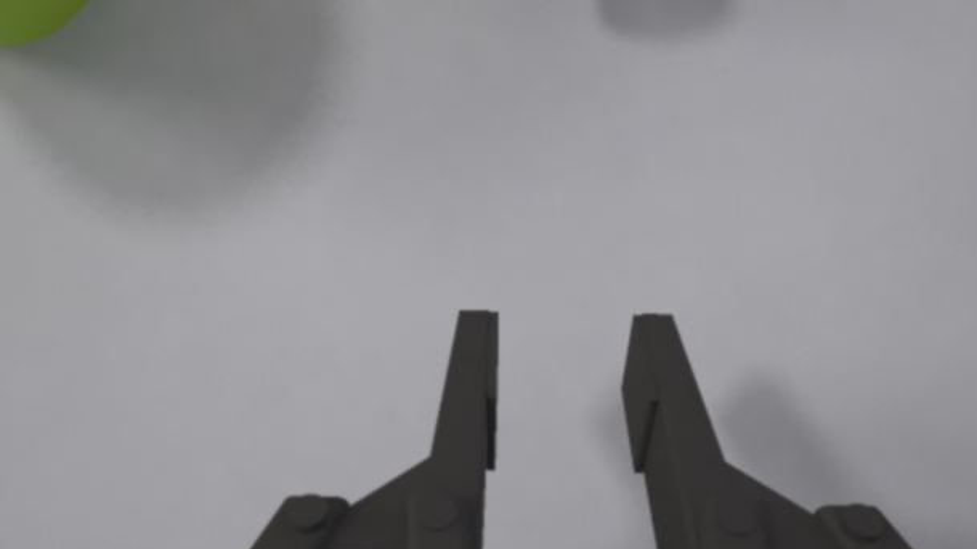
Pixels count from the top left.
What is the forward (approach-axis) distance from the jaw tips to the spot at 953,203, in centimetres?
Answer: Looks like 3.9 cm.
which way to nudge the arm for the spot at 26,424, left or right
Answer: My answer: left.
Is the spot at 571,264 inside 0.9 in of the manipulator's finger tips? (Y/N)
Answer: N
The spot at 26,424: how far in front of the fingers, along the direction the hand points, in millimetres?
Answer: Looks like 31 mm.
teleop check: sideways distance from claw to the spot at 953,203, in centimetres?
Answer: About 8.3 cm right, I think.
